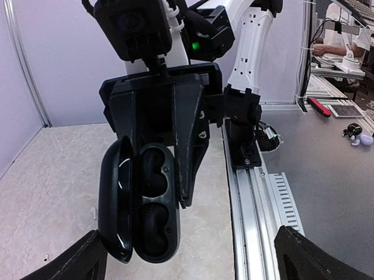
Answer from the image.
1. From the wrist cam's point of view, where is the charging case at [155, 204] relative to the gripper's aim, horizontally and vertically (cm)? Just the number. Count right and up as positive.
(-1.8, 1.2)
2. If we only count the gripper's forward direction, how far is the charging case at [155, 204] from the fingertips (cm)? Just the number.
1.5
